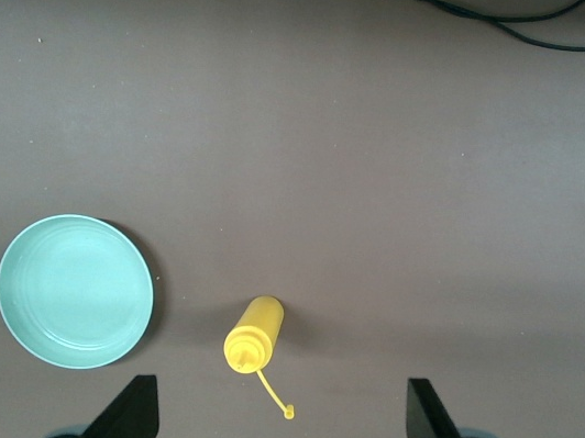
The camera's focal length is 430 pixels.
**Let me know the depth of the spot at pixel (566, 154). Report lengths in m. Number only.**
0.513

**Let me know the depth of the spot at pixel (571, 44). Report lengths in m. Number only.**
0.505

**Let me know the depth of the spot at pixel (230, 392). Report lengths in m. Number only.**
0.565

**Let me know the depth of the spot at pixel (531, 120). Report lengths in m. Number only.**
0.514

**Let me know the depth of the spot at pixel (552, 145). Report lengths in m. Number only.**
0.514

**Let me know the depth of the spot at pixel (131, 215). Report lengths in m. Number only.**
0.558

